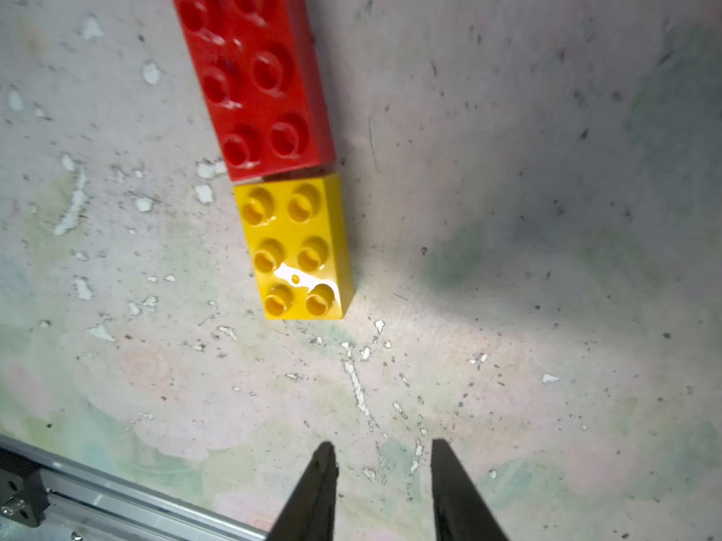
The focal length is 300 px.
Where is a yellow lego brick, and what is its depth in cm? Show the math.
Location: (292, 215)
Edge pixels: (286, 180), (304, 319)
Size in pixels = √((304 − 286)² + (319 − 180)²) = 140 px
Physical size ≈ 4.7 cm
Distance = focal length × physical size / size in pixels = 300 × 4.7 / 140 = 10.1 cm
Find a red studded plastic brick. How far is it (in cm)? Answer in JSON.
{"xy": [247, 38], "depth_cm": 8.5}
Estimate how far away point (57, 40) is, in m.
0.114
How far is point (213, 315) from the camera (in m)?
0.149
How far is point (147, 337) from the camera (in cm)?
16.1
